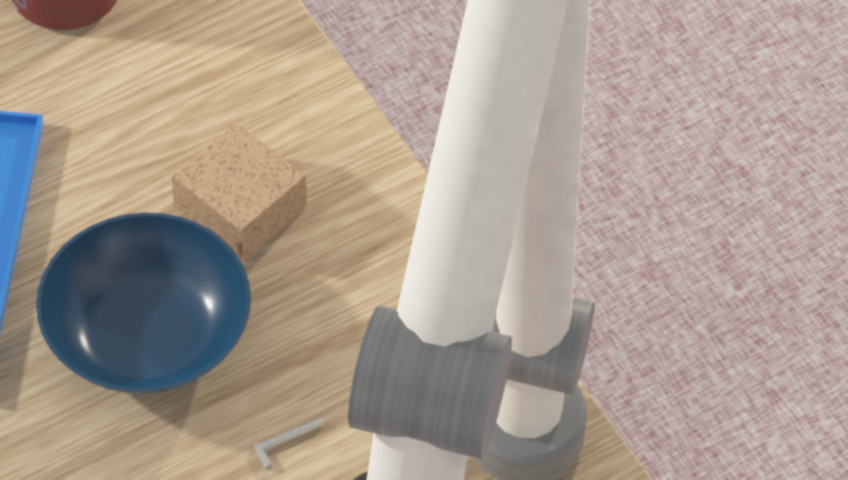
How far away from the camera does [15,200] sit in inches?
84.85

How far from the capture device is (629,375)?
110.89 inches

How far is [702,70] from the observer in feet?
9.89

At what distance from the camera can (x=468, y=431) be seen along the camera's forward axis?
1.46 meters

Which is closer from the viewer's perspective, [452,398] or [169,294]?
[452,398]

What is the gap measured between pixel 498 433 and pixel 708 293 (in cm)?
87.8

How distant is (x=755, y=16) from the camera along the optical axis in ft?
10.02

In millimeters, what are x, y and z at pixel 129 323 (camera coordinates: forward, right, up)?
(2099, -197, -56)

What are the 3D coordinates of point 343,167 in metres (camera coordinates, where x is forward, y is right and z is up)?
(2.180, -0.056, 0.050)

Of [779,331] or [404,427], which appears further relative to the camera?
[779,331]

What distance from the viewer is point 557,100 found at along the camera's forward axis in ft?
5.41

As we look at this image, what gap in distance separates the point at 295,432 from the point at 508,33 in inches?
25.19

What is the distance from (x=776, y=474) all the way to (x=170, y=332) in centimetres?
83.4

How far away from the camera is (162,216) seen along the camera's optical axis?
2.11 m

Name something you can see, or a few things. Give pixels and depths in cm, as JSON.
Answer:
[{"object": "hex key", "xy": [281, 439], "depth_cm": 205.0}]

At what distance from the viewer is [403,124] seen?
297.0 centimetres

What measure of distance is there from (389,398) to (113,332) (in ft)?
2.16

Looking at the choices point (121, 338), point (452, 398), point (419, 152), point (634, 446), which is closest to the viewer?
point (452, 398)
